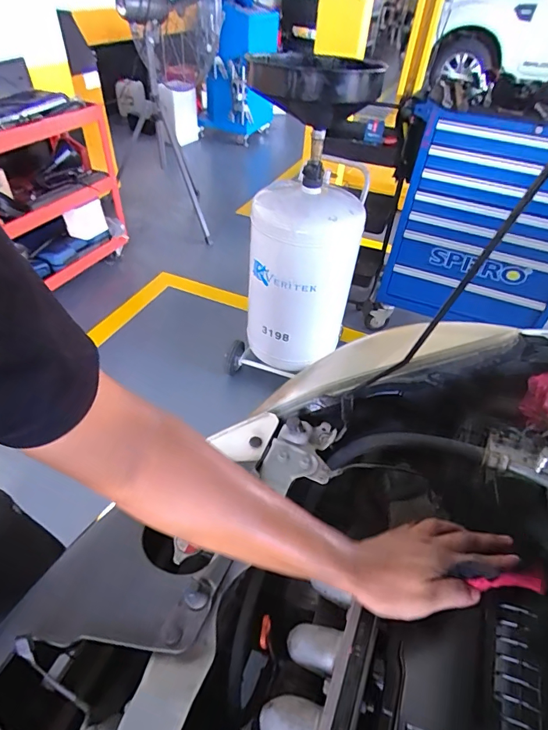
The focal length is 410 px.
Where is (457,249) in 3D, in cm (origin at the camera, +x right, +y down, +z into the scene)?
(67.5, -42.5, 152.5)

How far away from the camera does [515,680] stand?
0.36m

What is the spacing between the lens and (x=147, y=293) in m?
2.13

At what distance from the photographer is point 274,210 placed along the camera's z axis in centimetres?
129.2

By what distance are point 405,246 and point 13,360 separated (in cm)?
159.9

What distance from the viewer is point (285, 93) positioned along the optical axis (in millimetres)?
1103

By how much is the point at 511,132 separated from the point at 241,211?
1709mm

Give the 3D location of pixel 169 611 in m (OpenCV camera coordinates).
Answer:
(-0.115, 0.271, 0.455)

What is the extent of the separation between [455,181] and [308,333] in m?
0.71

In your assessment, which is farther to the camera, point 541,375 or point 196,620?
point 541,375

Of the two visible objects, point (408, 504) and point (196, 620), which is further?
point (408, 504)

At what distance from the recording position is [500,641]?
381mm

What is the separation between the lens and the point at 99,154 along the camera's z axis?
2.03 metres

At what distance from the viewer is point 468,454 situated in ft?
1.85

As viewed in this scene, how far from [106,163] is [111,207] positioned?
0.916 feet

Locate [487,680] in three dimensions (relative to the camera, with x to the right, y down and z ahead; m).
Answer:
(0.186, 0.276, 0.361)

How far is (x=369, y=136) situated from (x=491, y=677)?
5.690 feet

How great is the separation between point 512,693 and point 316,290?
1112mm

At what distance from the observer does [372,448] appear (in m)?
0.62

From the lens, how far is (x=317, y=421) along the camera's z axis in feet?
2.19

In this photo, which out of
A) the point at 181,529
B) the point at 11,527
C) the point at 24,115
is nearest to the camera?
the point at 181,529

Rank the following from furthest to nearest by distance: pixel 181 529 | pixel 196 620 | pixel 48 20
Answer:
pixel 48 20 → pixel 196 620 → pixel 181 529

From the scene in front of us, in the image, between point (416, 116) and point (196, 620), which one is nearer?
point (196, 620)
